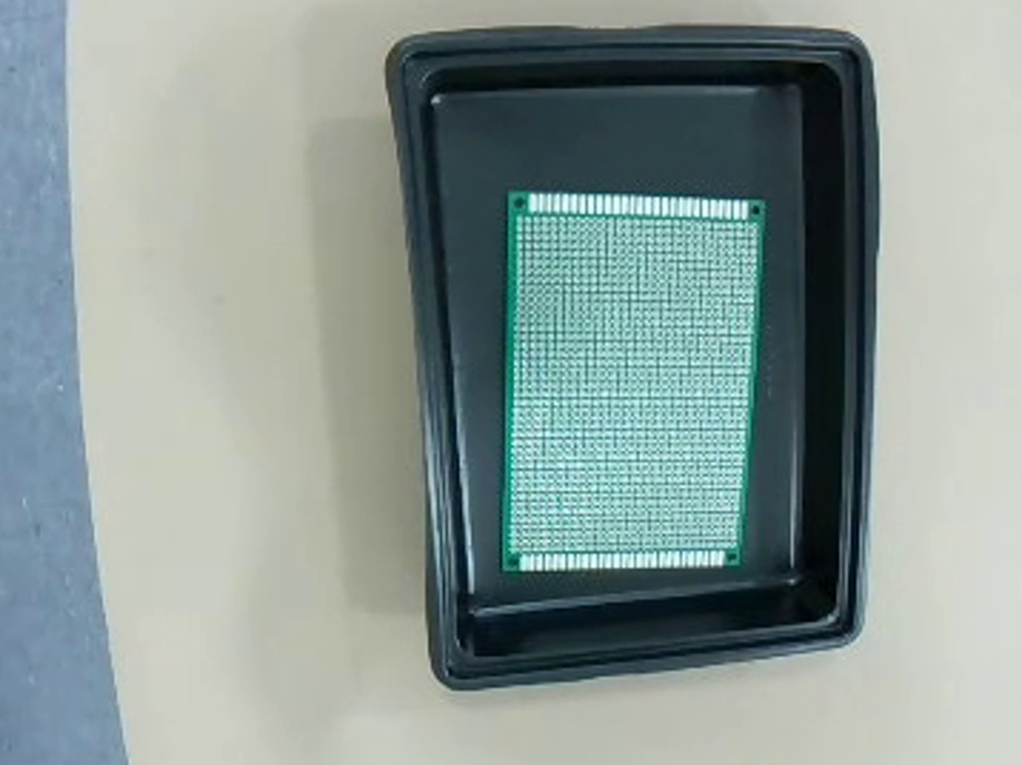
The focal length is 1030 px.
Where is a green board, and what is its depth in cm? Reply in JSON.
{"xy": [632, 289], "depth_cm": 30.6}
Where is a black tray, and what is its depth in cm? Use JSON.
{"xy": [652, 112], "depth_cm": 29.0}
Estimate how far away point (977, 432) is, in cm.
32.9
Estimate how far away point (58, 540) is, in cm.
122.4
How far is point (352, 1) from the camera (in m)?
0.277
